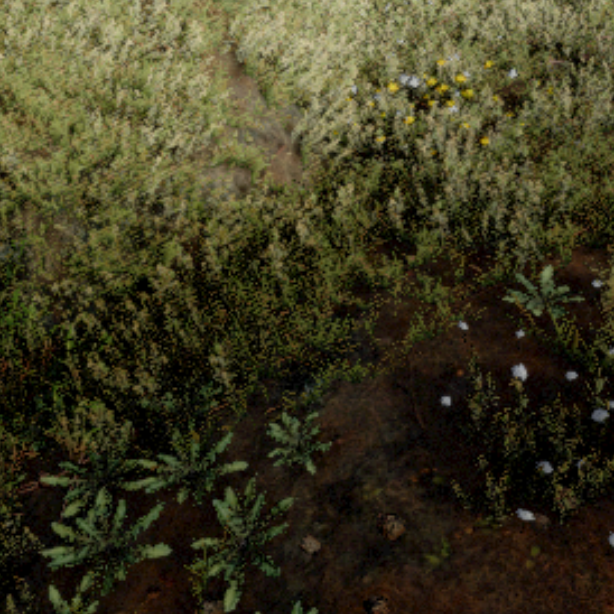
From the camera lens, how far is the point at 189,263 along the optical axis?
2719 mm

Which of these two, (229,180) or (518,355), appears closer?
(518,355)

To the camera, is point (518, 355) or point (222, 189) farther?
point (222, 189)

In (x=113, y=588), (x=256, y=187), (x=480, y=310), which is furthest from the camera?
(x=256, y=187)

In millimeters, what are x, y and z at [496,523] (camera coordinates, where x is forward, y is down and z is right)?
(1833, 547, 468)

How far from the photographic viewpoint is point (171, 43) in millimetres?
3081

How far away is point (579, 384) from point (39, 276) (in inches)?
73.9

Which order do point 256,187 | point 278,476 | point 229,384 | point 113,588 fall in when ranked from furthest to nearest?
point 256,187 → point 229,384 → point 278,476 → point 113,588

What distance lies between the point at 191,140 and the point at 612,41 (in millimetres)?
2153

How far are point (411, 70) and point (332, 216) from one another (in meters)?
1.52

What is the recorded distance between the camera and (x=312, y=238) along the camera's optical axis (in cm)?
275

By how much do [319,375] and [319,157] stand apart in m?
1.49

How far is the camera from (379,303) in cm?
256

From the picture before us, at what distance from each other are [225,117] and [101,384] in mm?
1378

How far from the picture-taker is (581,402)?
2.11 meters

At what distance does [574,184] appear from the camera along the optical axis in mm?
2726

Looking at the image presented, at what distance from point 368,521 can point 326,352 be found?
0.68m

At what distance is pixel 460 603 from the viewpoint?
1.69 meters

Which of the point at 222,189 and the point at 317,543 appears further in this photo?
the point at 222,189

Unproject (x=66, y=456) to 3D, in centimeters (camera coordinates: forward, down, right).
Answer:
(224, 48, -78)

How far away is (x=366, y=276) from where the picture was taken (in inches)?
105

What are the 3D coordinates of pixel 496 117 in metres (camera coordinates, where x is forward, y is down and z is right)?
(3.46, -0.87, 0.86)

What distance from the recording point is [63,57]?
280 cm
